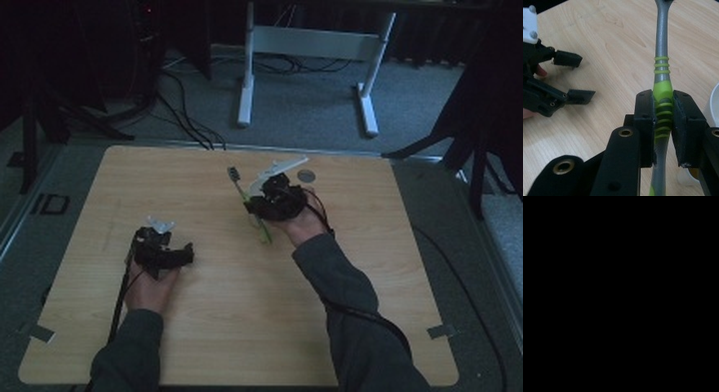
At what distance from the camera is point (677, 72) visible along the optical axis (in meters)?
0.28

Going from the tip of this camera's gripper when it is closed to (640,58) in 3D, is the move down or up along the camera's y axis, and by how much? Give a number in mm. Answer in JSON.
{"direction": "up", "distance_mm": 76}

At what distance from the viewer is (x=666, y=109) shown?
95mm

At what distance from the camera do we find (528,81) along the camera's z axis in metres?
0.22

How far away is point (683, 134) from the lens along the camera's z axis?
2.96 inches

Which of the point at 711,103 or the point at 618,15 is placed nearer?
the point at 711,103

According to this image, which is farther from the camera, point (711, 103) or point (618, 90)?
point (618, 90)

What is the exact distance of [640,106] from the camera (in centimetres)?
8.6

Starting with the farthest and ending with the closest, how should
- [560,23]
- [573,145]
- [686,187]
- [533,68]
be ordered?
[560,23] > [533,68] > [573,145] > [686,187]

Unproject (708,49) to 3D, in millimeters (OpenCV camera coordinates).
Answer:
(154, -85, 293)

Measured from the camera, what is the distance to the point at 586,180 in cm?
6.4

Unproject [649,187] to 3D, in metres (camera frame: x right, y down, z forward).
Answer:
(0.034, 0.106, 0.207)

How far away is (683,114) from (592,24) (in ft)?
1.13

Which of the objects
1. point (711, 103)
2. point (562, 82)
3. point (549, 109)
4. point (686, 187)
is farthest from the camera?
point (562, 82)

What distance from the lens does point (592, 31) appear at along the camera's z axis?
0.36 metres

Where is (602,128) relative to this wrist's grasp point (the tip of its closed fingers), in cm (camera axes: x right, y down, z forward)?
(-4.9, 3.7, 14.5)

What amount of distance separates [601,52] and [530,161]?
202 mm

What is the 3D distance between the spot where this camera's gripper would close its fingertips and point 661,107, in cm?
1.5

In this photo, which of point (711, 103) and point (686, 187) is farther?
point (686, 187)

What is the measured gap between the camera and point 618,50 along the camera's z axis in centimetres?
32.6

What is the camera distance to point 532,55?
211mm

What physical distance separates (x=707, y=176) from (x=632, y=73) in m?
0.24

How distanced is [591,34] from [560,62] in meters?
0.10

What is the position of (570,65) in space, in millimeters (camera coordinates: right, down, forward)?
(-83, -54, 312)

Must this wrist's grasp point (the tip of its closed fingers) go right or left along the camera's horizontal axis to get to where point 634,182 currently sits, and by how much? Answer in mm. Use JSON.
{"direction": "left", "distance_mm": 20}

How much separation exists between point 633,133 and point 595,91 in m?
0.20

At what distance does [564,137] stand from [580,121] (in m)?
0.03
